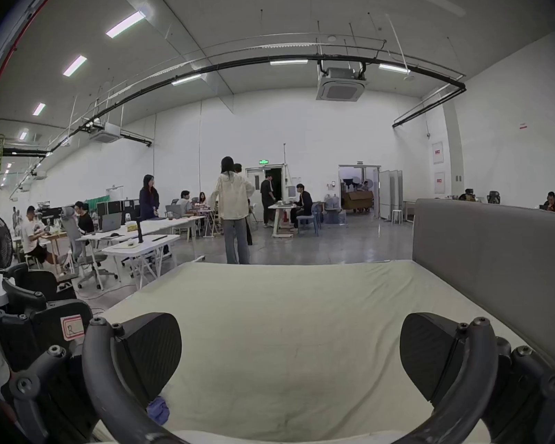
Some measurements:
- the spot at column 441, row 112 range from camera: 4.91 m.
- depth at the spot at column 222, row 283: 1.23 m.
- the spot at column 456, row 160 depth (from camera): 5.00 m.
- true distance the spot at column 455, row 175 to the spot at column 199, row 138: 10.20 m.
